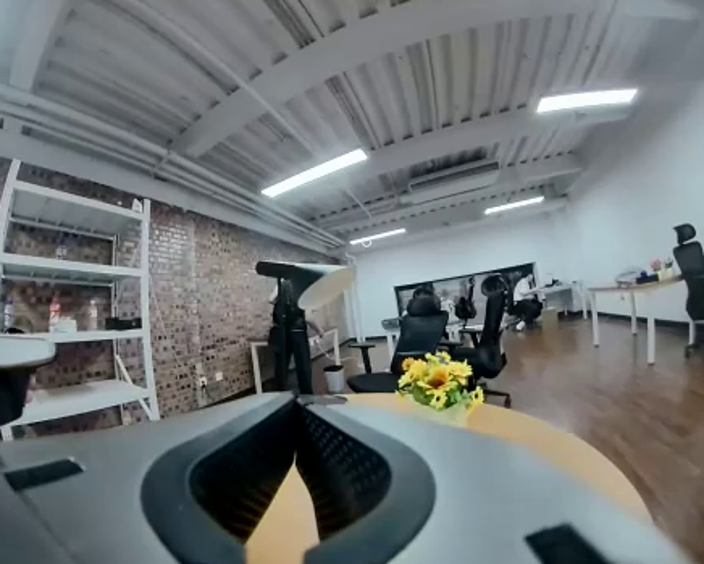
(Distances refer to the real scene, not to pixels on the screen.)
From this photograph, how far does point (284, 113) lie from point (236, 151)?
2.607 ft

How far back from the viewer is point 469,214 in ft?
16.777

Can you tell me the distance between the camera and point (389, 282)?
595.4 cm

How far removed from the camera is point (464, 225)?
531.4 cm

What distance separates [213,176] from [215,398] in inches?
97.71

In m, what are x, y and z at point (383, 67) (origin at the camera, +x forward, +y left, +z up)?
(1.749, -0.364, 1.853)

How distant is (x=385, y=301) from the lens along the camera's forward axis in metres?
6.029

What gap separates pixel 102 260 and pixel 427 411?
95.66 inches

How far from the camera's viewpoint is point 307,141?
2.292m

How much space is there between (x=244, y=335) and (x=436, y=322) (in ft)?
7.741

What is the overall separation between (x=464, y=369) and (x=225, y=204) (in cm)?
335.3

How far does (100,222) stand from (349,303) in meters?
5.395

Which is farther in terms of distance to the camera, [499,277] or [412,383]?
[499,277]

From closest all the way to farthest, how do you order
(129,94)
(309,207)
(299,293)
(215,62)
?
(299,293) < (215,62) < (129,94) < (309,207)

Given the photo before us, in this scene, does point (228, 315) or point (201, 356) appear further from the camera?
point (228, 315)

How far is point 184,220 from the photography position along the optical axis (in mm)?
2303

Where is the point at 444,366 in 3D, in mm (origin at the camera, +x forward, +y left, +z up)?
(521, -205, -180)

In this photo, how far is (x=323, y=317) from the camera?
5.118 m

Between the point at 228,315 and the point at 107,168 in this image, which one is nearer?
the point at 107,168

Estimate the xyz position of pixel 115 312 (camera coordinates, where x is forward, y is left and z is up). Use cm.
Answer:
(142.5, 192.3, -27.8)

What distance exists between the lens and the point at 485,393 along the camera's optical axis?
2.062 metres

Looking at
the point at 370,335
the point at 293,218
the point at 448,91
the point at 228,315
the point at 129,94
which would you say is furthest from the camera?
the point at 370,335

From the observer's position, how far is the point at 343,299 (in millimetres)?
6209
